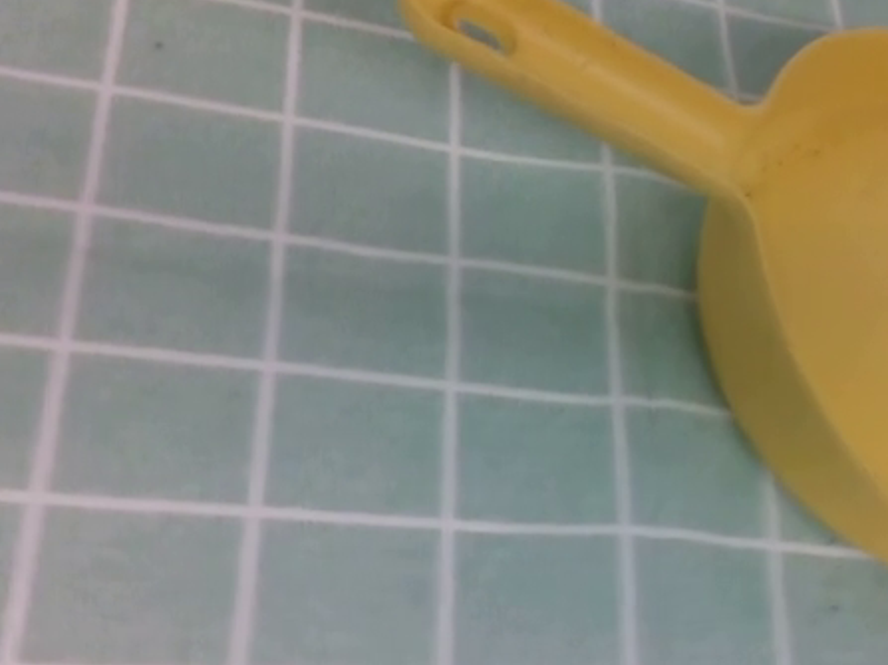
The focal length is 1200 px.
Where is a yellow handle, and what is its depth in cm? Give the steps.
Position in the image: (467, 6)
Endpoints: (548, 110), (597, 21)
Apparent size = sqrt((597 - 548)^2 + (110 - 21)^2) = 102 px
Real size ≈ 2.8 cm
Distance = focal length * real size / apparent size = 1200 * 2.8 / 102 = 32.9 cm
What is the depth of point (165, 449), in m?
0.310
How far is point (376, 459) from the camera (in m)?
0.329
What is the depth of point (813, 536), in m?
0.372
